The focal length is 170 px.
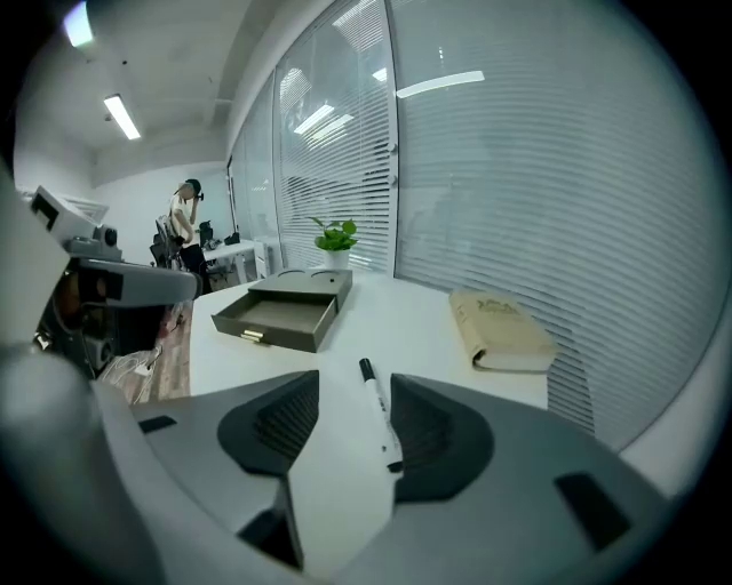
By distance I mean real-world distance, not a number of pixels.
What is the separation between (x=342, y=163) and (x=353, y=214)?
23.1cm

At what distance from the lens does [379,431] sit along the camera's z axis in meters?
0.156

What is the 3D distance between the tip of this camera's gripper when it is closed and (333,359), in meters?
0.166

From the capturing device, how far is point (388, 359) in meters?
0.260

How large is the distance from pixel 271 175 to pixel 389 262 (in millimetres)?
1201

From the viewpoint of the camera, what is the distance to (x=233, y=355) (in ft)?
0.816

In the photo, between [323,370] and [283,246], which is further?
[283,246]

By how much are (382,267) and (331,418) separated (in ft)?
1.827

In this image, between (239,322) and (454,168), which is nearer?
(239,322)

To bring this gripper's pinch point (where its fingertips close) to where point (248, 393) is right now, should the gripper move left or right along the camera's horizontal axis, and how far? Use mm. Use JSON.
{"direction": "left", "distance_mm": 38}

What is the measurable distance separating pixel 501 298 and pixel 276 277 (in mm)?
601

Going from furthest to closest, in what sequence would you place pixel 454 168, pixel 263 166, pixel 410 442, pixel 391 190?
pixel 263 166
pixel 391 190
pixel 454 168
pixel 410 442

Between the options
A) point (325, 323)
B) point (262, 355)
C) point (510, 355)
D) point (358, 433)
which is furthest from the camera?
point (325, 323)

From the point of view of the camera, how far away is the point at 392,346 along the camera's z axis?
11.29 inches

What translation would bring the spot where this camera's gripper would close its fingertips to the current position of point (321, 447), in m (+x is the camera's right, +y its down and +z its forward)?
(-0.031, 0.108, 0.032)

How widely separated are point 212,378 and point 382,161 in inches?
28.53

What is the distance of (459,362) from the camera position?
242 mm

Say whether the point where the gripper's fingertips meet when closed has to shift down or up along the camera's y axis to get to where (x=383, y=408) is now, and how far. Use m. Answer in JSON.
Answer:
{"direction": "down", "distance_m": 0.086}

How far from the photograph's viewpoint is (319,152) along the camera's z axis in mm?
703

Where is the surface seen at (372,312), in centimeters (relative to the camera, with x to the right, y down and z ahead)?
(2.9, 4.9, 39.2)

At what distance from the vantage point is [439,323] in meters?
0.345

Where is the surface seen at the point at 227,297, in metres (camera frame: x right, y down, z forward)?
(-0.404, 0.020, 0.451)

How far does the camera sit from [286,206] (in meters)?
1.094

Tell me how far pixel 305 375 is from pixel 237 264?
5.776ft

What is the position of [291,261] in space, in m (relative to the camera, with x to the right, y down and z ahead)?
(-0.534, -0.236, 1.284)

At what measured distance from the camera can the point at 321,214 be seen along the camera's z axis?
2.733 feet

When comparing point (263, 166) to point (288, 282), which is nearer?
point (288, 282)
